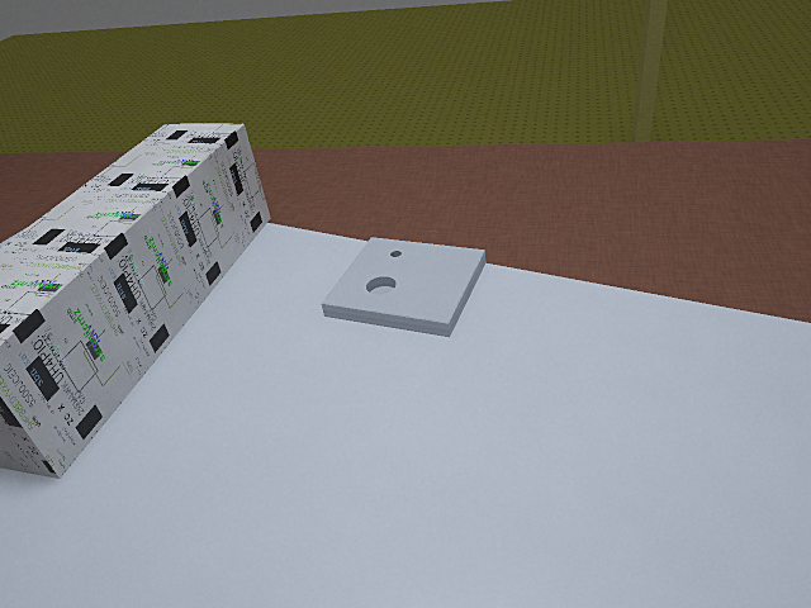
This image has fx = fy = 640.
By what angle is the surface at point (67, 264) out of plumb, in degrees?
90°.
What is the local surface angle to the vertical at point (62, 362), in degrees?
0°.
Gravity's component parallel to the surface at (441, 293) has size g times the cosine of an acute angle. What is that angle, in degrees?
90°.
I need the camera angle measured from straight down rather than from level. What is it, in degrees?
52°.
